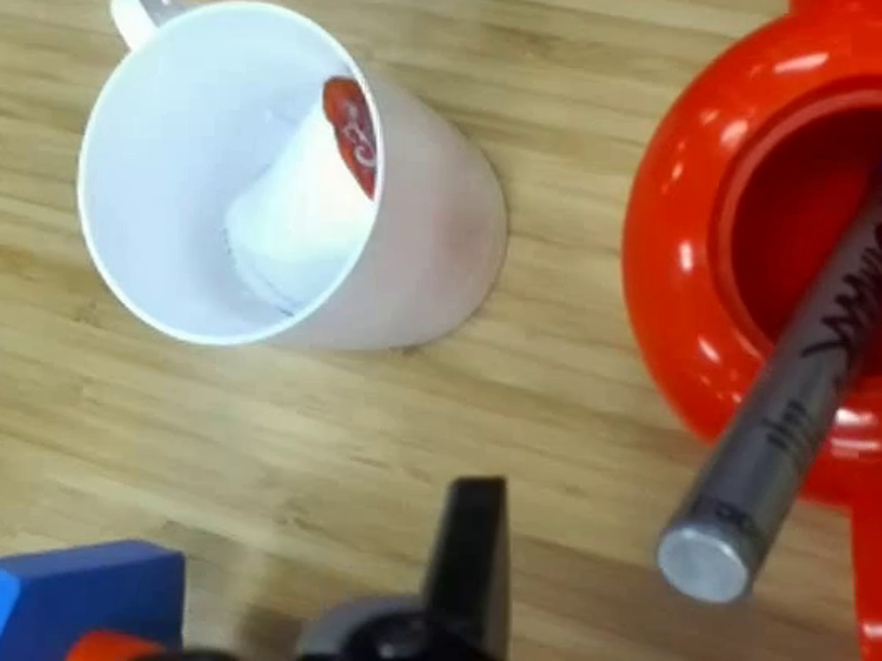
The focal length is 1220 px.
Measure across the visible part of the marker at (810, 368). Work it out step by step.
Actual span: about 1.3 cm
Edge pixels: (775, 350), (847, 388)
Span in the image = sqrt((847 - 775)^2 + (388 - 350)^2) = 81 px
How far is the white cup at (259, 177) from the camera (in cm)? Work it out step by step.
Actual span: about 10.0 cm
Edge pixels: (81, 148), (505, 219)
Span in the image = sqrt((505 - 81)^2 + (219 - 148)^2) = 430 px
Distance = focal length * actual span / span in the image = 1220 * 10.0 / 430 = 28.4 cm
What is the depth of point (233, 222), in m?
0.29
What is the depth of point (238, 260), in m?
0.29
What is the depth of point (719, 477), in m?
0.17
